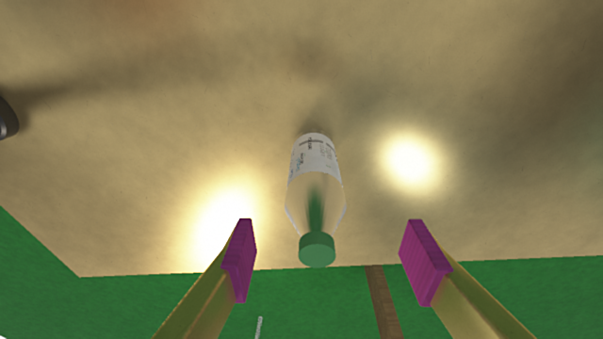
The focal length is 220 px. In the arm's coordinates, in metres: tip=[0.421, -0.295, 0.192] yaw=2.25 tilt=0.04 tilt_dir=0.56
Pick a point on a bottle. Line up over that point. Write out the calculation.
Bottle: at (315, 196)
Where the gripper would land: (315, 100)
Error right in the picture ≈ -0.003 m
Error up in the picture ≈ -0.047 m
Picture right, in the arm's axes = (cos(yaw), sin(yaw)) = (cos(2.25), sin(2.25)) = (-0.628, 0.778)
Picture up, in the arm's axes = (-sin(yaw), cos(yaw)) = (-0.778, -0.628)
Move = error right · picture right + error up · picture up = -0.003 · (-0.628, 0.778) + (-0.047) · (-0.778, -0.628) = (0.038, 0.027) m
Target = tip + move = (0.421, -0.295) + (0.038, 0.027) = (0.459, -0.268) m
Length of the move = √(0.038² + 0.027²) = 0.047 m
Lined up before moving (within 0.02 m)? 0.047 ≥ 0.02, so no
